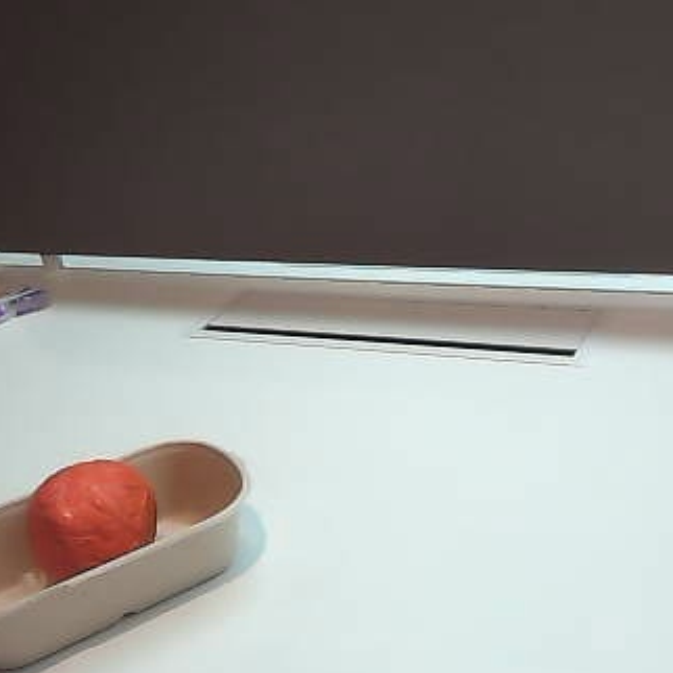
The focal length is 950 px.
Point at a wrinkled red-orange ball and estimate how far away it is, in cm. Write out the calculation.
Pixel: (95, 511)
Endpoints: (68, 466), (108, 558)
Size in the image = √((108 − 68)² + (558 − 466)²) = 100 px
Real size ≈ 6.0 cm
Distance = focal length × real size ÷ size in the image = 950 × 6.0 ÷ 100 = 57.0 cm
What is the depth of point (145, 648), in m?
0.522
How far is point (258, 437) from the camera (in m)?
0.722
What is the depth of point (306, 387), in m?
0.791
